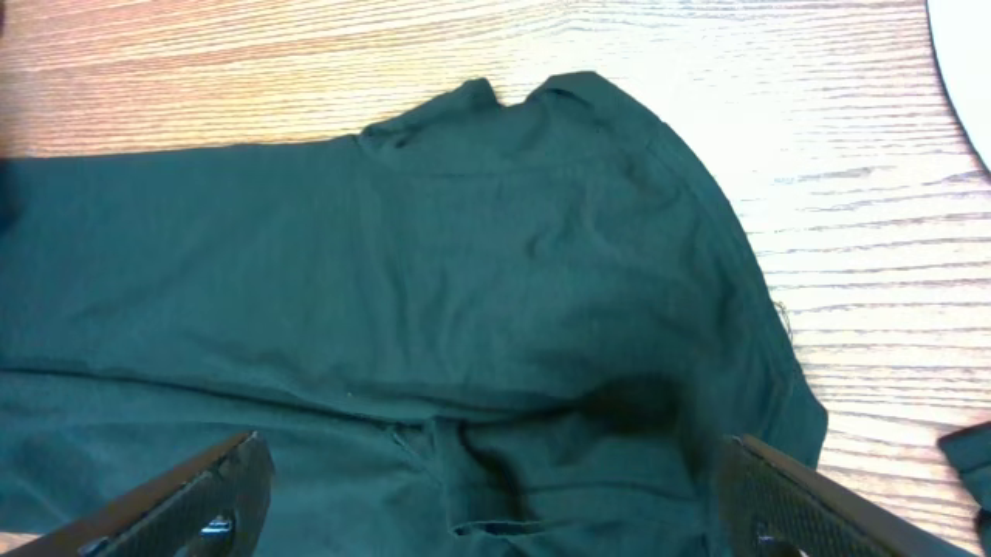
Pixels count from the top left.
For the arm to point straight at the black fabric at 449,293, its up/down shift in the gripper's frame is 6 centimetres down.
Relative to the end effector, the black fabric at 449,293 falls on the left.
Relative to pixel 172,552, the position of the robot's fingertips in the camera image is higher.
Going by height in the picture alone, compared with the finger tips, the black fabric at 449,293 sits higher.
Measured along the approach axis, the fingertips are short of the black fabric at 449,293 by 20 centimetres.
